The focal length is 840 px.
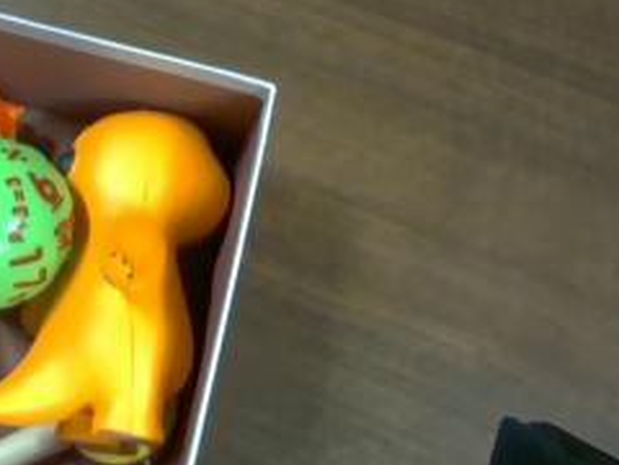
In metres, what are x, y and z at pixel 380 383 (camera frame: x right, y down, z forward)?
(0.028, 0.065, 0.391)

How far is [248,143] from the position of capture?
1.094 feet

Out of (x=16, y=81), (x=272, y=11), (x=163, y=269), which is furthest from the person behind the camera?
(x=272, y=11)

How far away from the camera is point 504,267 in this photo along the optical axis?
1.368 ft

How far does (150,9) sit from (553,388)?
253 millimetres

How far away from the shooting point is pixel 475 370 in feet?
1.32

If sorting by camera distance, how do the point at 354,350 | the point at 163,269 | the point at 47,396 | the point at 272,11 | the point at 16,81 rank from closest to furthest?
1. the point at 47,396
2. the point at 163,269
3. the point at 16,81
4. the point at 354,350
5. the point at 272,11

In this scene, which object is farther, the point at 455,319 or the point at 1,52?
the point at 455,319

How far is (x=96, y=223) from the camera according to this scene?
1.038 feet

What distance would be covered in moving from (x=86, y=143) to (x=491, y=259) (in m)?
0.20

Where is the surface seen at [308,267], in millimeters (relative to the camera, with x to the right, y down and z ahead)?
(-2, 15, 395)

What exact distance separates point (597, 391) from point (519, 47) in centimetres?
16.5

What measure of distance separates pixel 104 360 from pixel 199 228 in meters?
0.07

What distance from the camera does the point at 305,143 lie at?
0.41 meters

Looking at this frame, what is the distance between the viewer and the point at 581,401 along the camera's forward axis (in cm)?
41.1

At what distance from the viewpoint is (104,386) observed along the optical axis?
11.44 inches

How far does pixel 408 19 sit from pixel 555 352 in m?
0.17

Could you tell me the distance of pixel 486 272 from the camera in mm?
414

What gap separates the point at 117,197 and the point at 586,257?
22.6cm

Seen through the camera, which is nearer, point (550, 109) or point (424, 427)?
point (424, 427)

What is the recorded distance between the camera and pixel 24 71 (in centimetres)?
33.2

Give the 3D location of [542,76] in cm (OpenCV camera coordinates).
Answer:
(11.2, -7.8, 44.5)

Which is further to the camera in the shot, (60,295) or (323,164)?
(323,164)
